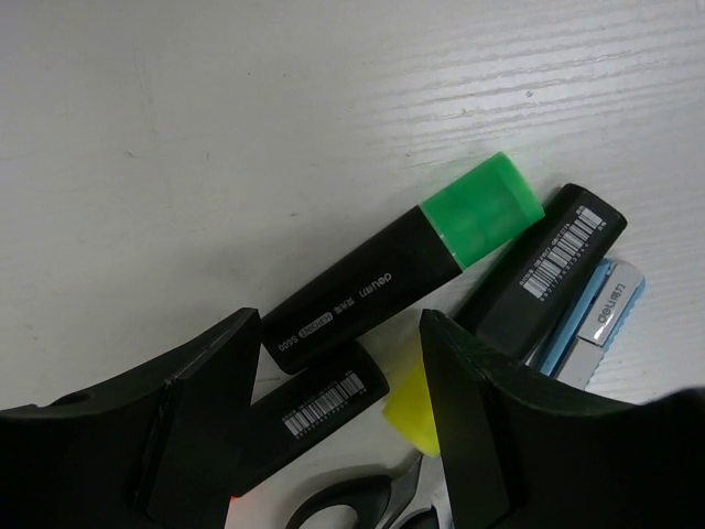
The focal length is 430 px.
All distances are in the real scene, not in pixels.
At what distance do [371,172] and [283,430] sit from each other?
0.10 metres

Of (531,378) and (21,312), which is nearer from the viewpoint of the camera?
(531,378)

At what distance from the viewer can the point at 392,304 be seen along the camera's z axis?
14.6cm

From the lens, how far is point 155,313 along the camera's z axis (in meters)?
0.17

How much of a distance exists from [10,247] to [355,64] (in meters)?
0.15

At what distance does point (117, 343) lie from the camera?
0.17m

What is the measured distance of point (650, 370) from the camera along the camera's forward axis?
158 millimetres

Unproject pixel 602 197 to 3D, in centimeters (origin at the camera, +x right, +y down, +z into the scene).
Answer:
(8.5, -2.5, 14.8)

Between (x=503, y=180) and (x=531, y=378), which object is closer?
(x=531, y=378)

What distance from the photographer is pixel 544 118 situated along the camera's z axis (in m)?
0.14

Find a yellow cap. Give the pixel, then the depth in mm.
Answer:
(413, 402), 152 mm

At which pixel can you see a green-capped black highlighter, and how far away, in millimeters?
(420, 259), 141 millimeters

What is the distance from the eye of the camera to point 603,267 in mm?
145

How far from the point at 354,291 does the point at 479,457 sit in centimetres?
7.7

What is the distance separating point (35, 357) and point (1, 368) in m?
0.02

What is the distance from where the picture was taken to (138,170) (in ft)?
0.52

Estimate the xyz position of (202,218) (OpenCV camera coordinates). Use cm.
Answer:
(-5.7, -1.9, 15.9)

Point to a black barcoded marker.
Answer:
(314,402)

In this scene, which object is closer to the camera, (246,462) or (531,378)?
(531,378)

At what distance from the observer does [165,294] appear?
16.5cm

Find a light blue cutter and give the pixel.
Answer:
(600, 315)
